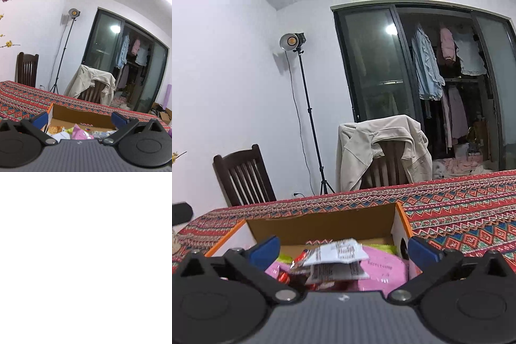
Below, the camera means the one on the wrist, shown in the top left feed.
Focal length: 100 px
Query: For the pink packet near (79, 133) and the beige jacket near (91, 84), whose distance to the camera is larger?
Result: The beige jacket, I'd say.
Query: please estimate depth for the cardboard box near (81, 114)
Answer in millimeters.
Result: About 396 millimeters.
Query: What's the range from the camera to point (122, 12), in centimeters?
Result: Looks like 170.6 centimeters.
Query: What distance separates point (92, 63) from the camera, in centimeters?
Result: Maybe 208.3 centimeters.
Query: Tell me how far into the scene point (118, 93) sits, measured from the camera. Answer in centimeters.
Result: About 378.9 centimeters from the camera.
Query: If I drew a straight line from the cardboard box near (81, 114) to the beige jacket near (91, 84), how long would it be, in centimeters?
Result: I'd say 83.9 centimeters.
